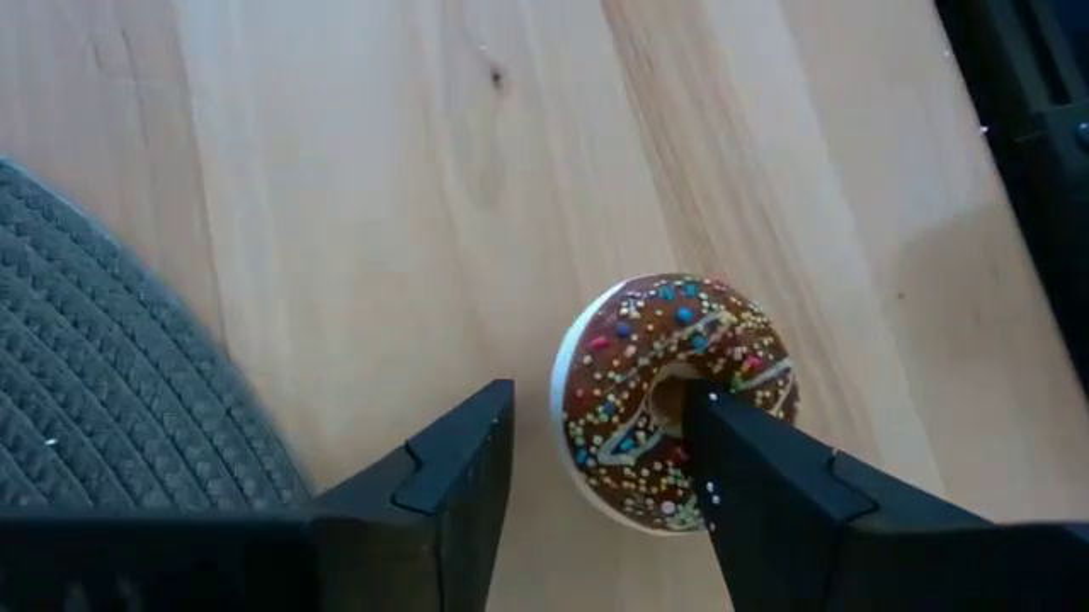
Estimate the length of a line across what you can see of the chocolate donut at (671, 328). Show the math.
Real span ≈ 4.7 cm
Opposite edges: (582, 490), (745, 300)
Span in the image = √((745 - 582)² + (490 - 300)²) = 250 px
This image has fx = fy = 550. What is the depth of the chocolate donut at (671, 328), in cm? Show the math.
Depth = focal length × real span / span in the image = 550 × 4.7 / 250 = 10.3 cm
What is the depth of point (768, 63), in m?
0.14
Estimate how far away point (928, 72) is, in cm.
14.2
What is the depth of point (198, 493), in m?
0.10
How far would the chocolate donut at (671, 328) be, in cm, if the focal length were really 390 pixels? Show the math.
Depth = focal length × real span / span in the image = 390 × 4.7 / 250 = 7.3 cm
